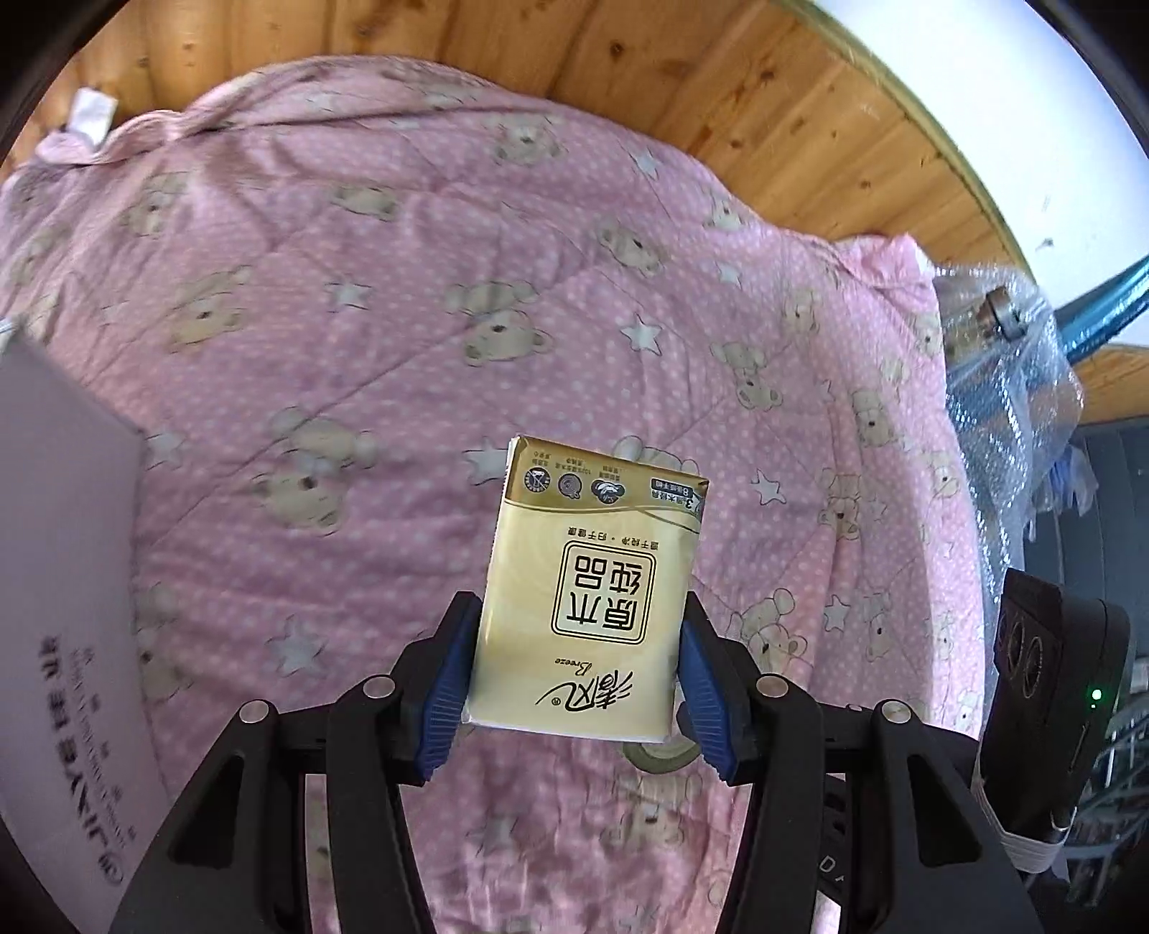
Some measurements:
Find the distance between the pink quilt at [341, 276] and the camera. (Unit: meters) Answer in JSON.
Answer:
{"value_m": 0.201}
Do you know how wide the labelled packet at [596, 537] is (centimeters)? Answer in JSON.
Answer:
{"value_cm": 4.8}
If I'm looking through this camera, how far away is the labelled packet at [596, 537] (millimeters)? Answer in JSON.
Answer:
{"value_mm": 104}
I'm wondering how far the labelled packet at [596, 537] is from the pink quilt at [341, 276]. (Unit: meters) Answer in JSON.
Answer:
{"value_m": 0.210}
